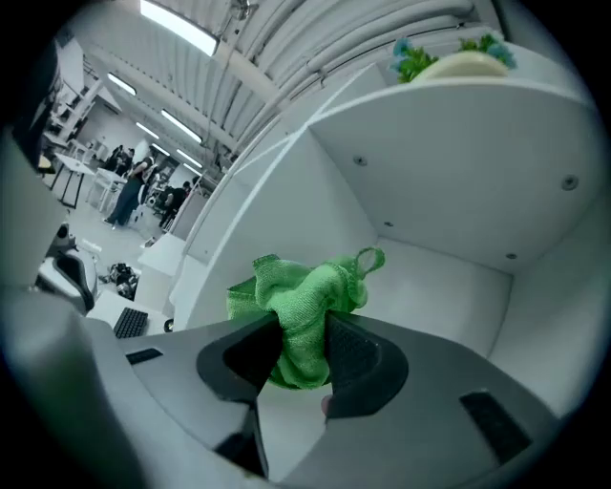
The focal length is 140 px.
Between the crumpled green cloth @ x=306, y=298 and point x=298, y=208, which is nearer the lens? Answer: The crumpled green cloth @ x=306, y=298
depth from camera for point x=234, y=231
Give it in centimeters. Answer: 11.2 cm
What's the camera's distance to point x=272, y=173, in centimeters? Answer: 11.9 cm
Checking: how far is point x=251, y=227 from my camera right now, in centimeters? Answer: 12.0 cm
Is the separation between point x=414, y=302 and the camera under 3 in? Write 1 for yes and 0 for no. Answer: 0
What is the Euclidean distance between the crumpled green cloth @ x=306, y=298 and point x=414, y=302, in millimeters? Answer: 212 mm
